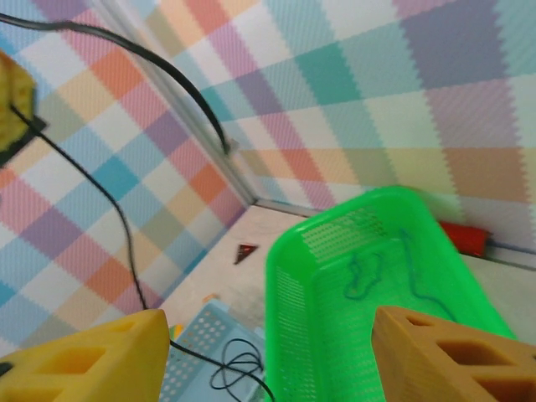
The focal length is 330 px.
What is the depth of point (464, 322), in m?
0.388
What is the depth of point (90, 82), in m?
0.726
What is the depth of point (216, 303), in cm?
58.1
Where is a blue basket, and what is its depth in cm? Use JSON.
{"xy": [187, 377], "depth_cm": 58.1}
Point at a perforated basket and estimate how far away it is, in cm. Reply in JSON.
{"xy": [377, 250], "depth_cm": 57.5}
